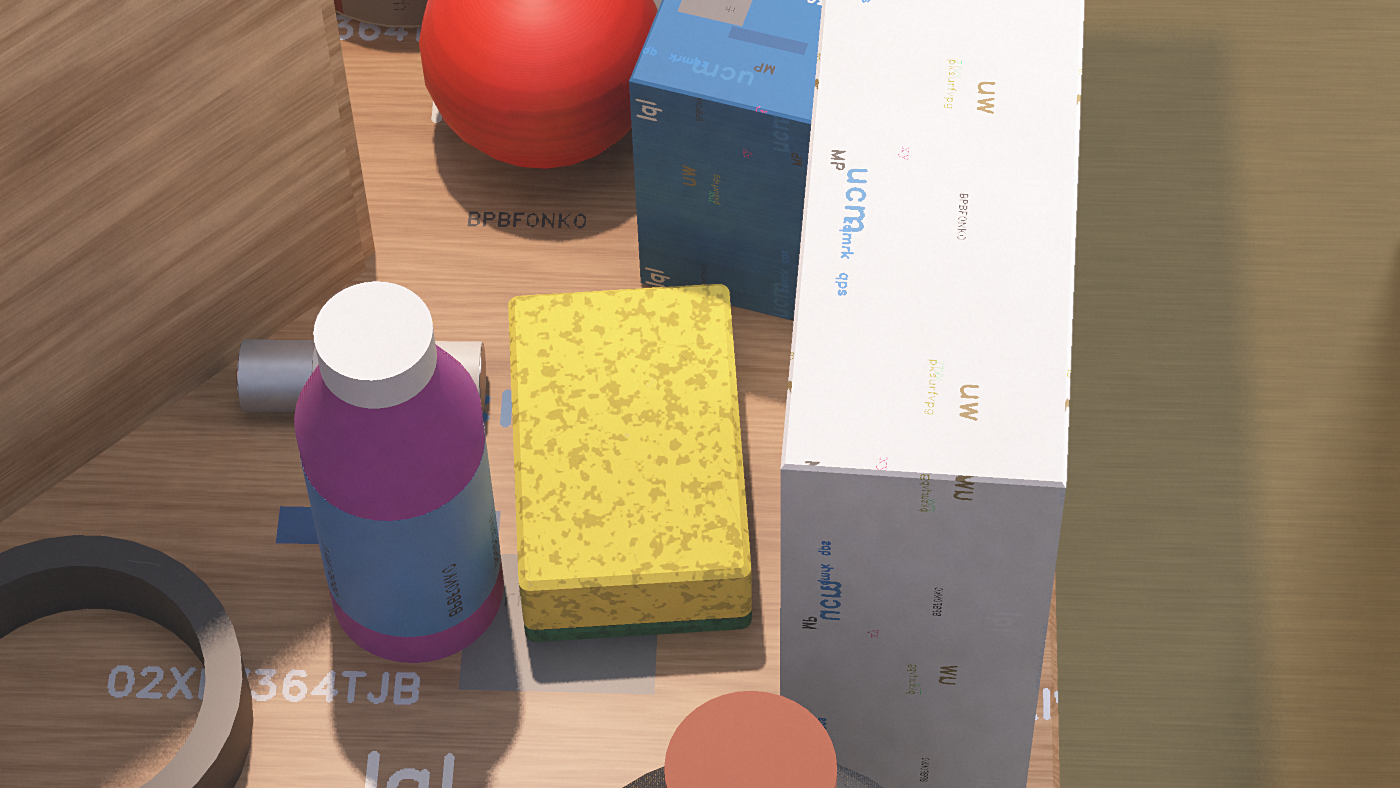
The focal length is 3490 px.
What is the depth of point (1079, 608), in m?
1.854
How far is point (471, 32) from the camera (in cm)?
101.7
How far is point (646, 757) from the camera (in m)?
0.954
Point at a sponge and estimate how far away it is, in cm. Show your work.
Location: (628, 464)
Opposite edges: (617, 290), (638, 635)
Span in the image = √((638 - 617)² + (635 - 290)²) = 346 px
Real span ≈ 10.1 cm
Distance = focal length × real span / span in the image = 3490 × 10.1 / 346 = 101.9 cm
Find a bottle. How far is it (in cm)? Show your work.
Location: (398, 479)
Opposite edges: (306, 485), (488, 459)
Span in the image = √((488 - 306)² + (485 - 459)²) = 184 px
Real span ≈ 4.8 cm
Distance = focal length × real span / span in the image = 3490 × 4.8 / 184 = 91.0 cm
